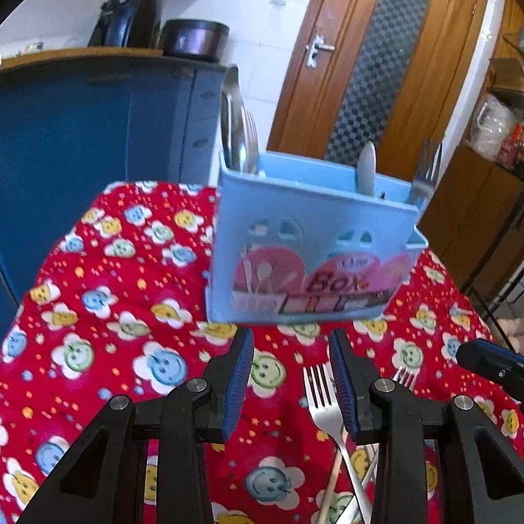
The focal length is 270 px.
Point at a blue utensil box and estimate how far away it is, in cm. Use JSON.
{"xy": [304, 249], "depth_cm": 18.1}
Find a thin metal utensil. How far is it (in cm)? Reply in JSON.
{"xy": [324, 408], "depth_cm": 18.2}
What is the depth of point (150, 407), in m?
0.068
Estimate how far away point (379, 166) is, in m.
1.309
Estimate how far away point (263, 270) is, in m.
0.187
